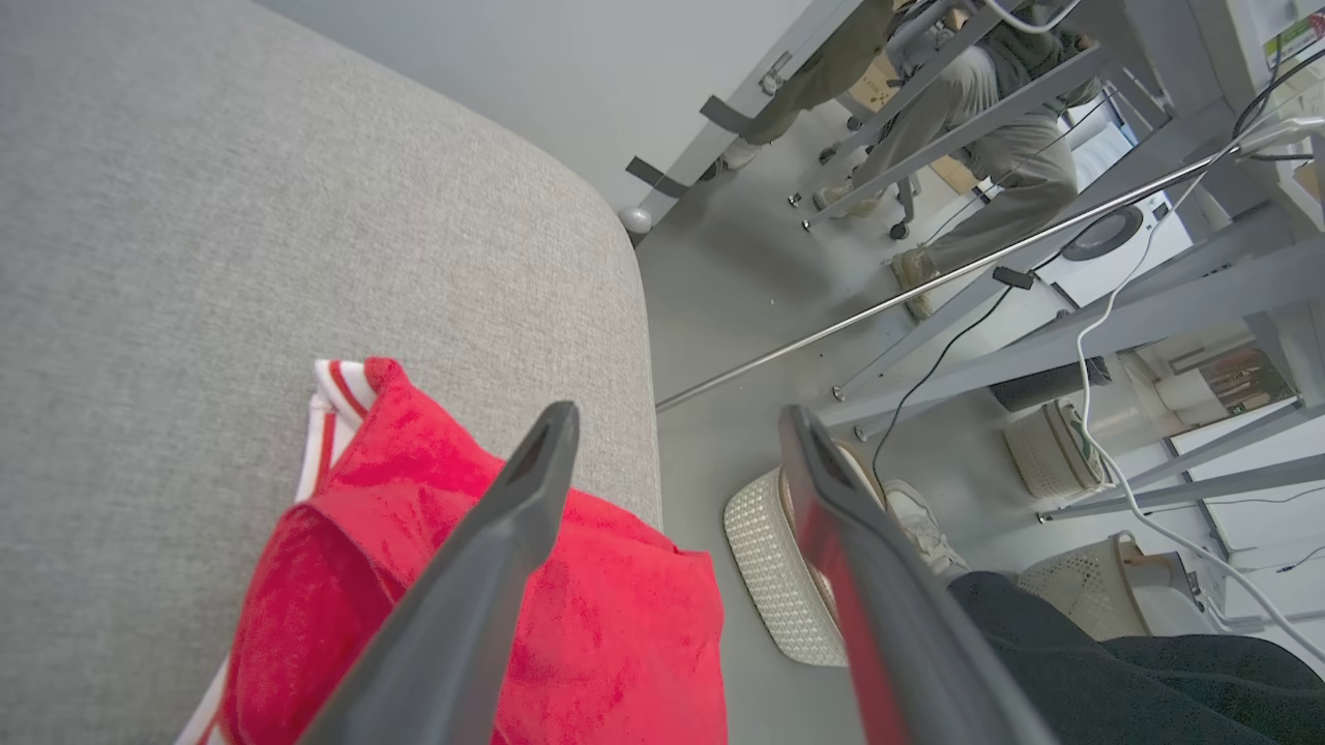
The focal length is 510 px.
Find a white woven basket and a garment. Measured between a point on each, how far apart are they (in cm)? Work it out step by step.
White woven basket: at (1060, 474), depth ≈ 157.1 cm
Garment: at (379, 515), depth ≈ 13.5 cm
Difference across the image ≈ 136.9 cm
Depth difference = 157.1 - 13.5 = 143.6 cm
Straight-line distance = √(difference across the image² + depth difference²) = √(136.9² + 143.6²) = 198.4 cm
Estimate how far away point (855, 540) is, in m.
0.075
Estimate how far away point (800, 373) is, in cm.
117.7
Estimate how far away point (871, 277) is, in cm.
159.2
